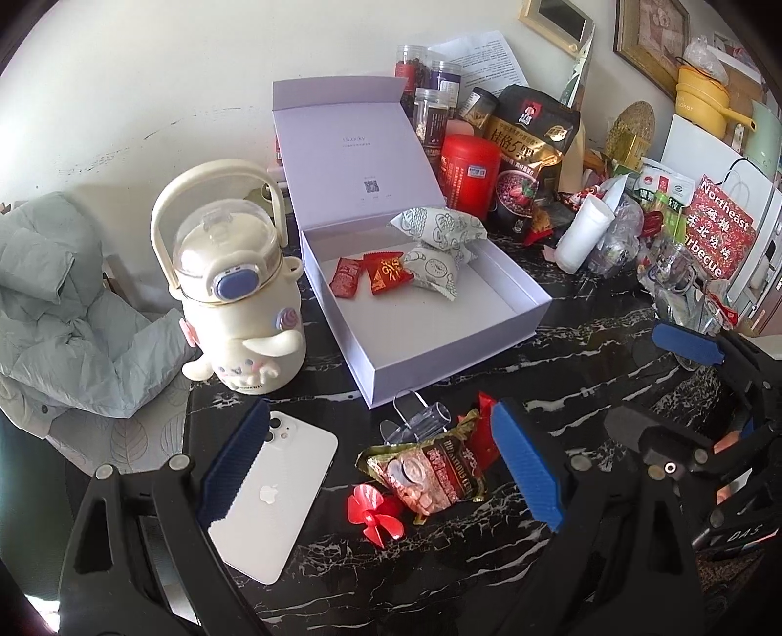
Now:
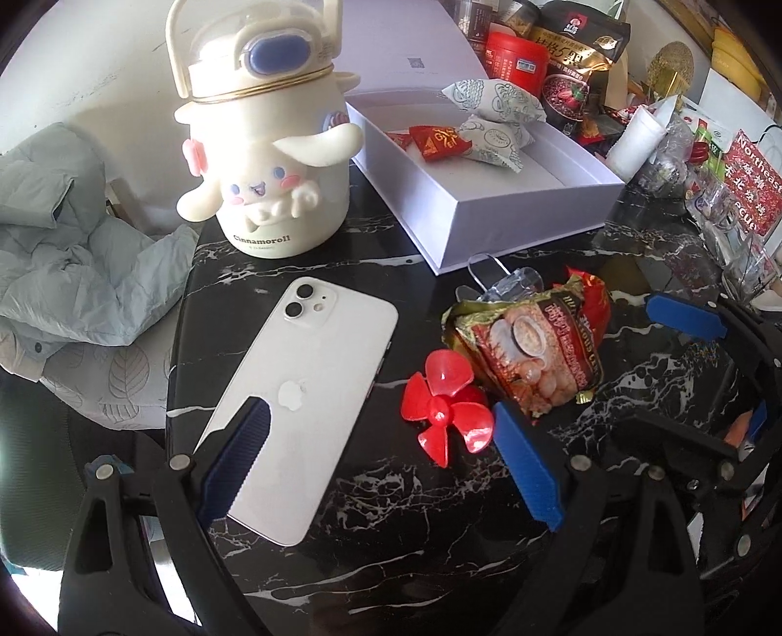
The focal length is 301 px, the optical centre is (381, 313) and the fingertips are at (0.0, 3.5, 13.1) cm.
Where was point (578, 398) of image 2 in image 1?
[472, 500]
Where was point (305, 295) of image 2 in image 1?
[275, 426]
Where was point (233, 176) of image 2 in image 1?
[219, 361]
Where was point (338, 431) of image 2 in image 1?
[298, 517]
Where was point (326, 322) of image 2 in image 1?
[289, 445]
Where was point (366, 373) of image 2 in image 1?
[316, 481]
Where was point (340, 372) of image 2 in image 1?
[299, 480]
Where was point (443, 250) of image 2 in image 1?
[371, 394]
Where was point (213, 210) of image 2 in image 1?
[208, 375]
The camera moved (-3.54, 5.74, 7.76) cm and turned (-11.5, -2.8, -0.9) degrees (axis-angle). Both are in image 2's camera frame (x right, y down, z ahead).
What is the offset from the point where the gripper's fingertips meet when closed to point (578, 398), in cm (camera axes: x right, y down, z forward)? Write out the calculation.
Match in image 1: (472, 500)
Lens distortion: too large to triangulate
Estimated depth ≈ 14.3 cm
Right of the camera ≈ 11.5 cm
Down from the camera ≈ 5.0 cm
Offset = (right, down, depth) - fingertips = (11.5, 5.0, 14.3) - (0.0, 3.5, 13.1) = (11.5, 1.5, 1.2) cm
Between the fingers? no
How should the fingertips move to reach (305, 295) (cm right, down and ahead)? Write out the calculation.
Match in image 1: (275, 426)
Lens distortion: too large to triangulate
Estimated depth ≈ 17.7 cm
Right of the camera = (x - centre x) * depth / focal length = (305 - 381) * 17.7 / 301 = -4.5 cm
Down from the camera = (y - centre y) * depth / focal length = (295 - 313) * 17.7 / 301 = -1.1 cm
Offset = (right, down, depth) - fingertips = (-4.5, -1.1, 17.7) - (0.0, 3.5, 13.1) = (-4.5, -4.6, 4.6) cm
Between the fingers? no
